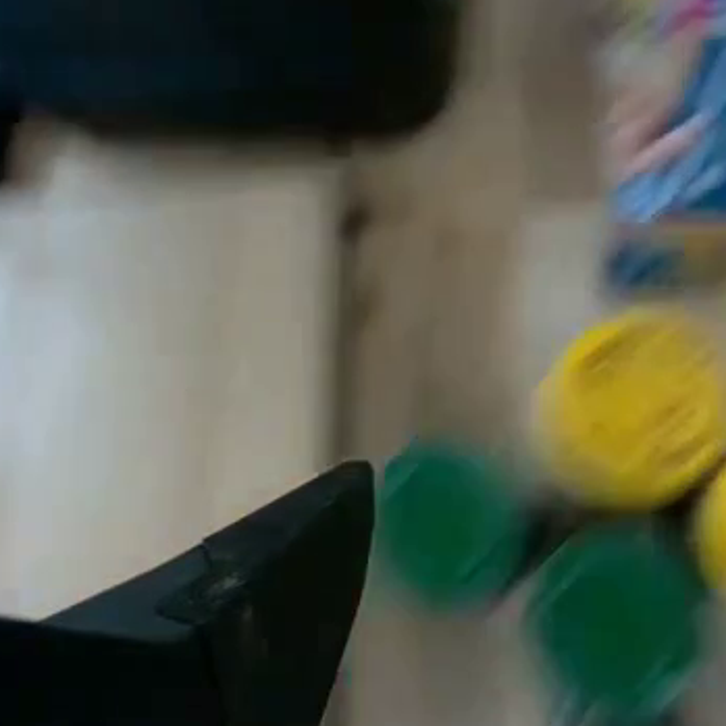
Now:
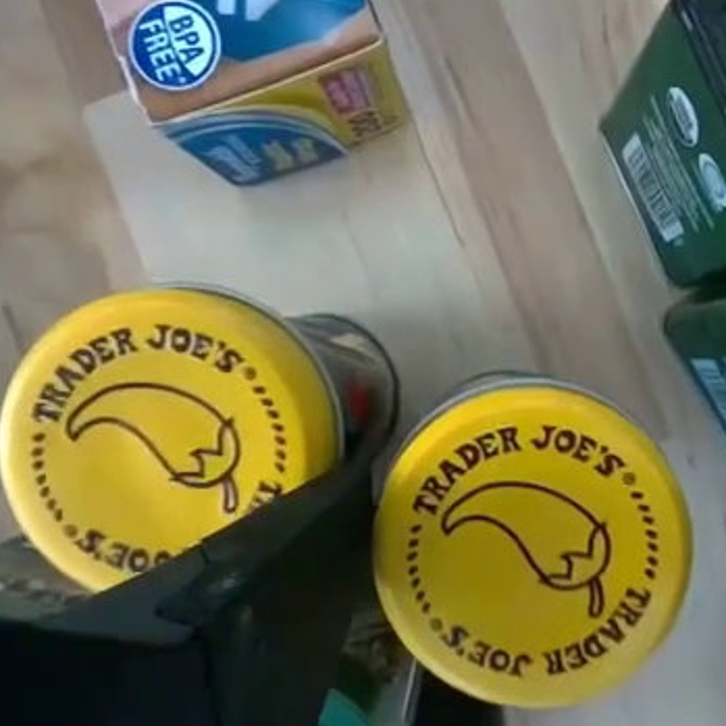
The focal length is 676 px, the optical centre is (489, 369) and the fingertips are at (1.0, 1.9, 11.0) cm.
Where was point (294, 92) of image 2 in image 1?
[695, 244]
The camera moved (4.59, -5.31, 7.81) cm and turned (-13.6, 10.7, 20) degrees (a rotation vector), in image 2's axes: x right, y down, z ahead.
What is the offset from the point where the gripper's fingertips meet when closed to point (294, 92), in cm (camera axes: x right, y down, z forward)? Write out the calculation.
Same point in image 1: (695, 244)
Lens distortion: small
Corrected for the turn = (695, 244) rotated by (13.6, -10.7, -20) degrees = (491, 31)
Shift in x = 491 − 294 = 197 px
Pixels from centre = 491 − 489 = 2 px
Depth = (focal length × move right − pixels from centre × move ahead) ÷ shift = (676 × 4.59 − 2 × 7.81) ÷ 197 = (3102.84 − 15.62) ÷ 197 = 3087.22 ÷ 197 = 15.7 cm
Right of the camera = (x − centre x) × depth ÷ focal length = (294 − 489) × 15.7 ÷ 676 = -4.5 cm
Down from the camera = (y − centre y) × depth ÷ focal length = (92 − 369) × 15.7 ÷ 676 = -6.4 cm
From the fingertips = (right, down, depth) − fingertips = (-4.5, -6.4, 15.7) − (1.0, 1.9, 11.0) = (-5.5, -8.3, 4.7) cm
Would closing now pinch that exact spot? no
